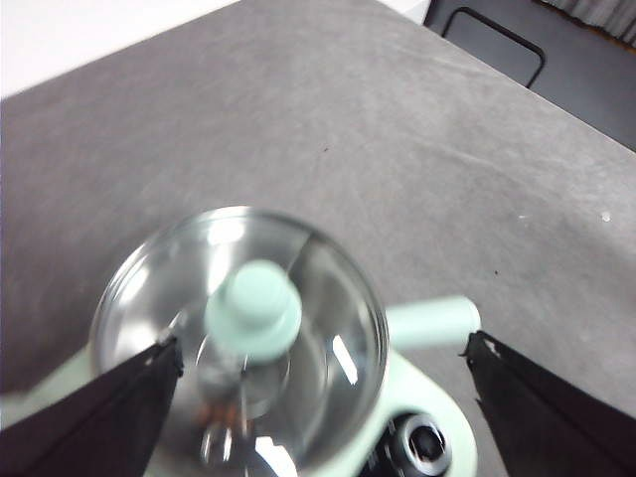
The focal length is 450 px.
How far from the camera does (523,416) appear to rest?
0.306ft

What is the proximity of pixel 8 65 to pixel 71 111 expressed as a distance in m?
0.075

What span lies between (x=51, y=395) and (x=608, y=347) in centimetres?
50.1

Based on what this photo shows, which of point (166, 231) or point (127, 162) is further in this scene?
point (127, 162)

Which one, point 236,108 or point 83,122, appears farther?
point 236,108

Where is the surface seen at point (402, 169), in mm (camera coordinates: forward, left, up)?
(562, -97, 87)

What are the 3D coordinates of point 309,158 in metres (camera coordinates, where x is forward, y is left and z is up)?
(0.538, 0.019, 0.096)

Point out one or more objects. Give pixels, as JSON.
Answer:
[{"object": "round clear glass lid", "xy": [243, 333]}]

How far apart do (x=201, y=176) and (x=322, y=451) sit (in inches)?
13.25

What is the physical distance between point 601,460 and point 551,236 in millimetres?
530

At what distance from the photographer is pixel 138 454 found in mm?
101

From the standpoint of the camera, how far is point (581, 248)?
54.6 centimetres

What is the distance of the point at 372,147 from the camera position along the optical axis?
0.573 meters

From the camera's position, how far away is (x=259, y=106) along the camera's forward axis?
572 mm

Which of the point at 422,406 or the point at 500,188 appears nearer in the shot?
the point at 422,406

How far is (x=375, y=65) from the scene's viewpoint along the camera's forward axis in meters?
0.680

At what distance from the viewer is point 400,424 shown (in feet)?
1.027

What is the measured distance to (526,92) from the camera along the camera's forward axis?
721 mm
